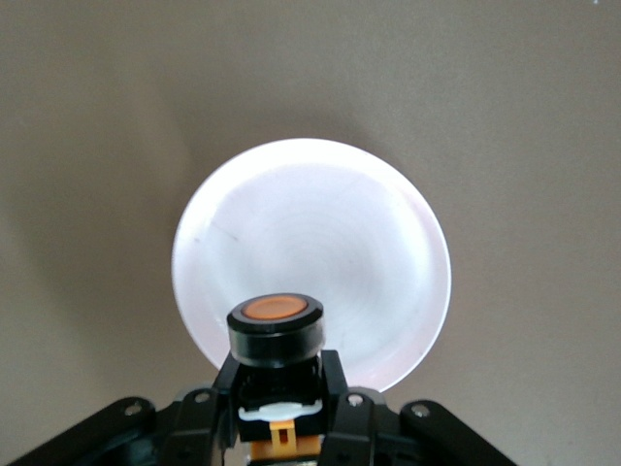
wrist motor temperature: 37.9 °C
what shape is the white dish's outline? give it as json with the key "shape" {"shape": "round"}
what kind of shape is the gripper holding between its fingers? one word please cylinder
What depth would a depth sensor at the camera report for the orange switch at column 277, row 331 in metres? 0.123 meters
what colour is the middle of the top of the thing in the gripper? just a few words orange, inside a black rim
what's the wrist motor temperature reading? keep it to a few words 37.9 °C
